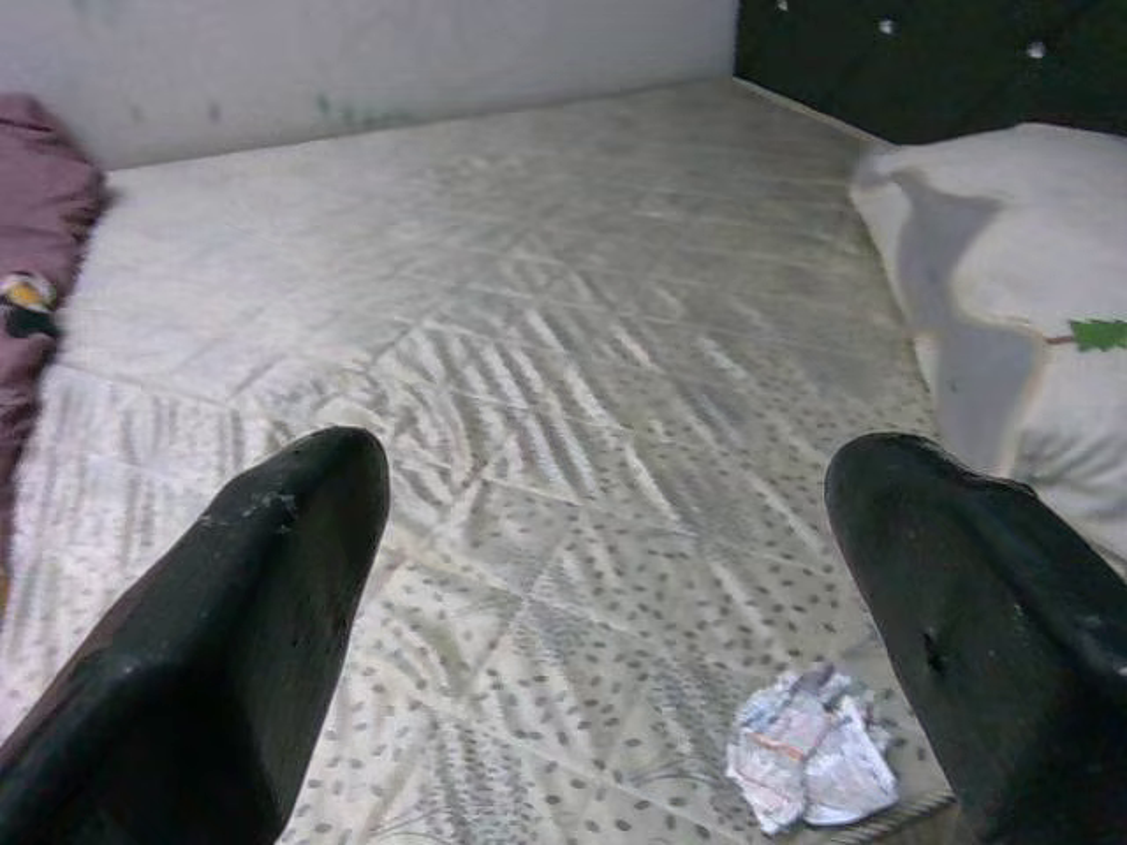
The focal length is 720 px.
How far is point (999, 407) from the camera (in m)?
0.490
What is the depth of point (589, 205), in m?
1.014
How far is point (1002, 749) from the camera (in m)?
0.065
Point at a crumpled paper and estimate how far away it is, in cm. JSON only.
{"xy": [816, 771], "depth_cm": 37.5}
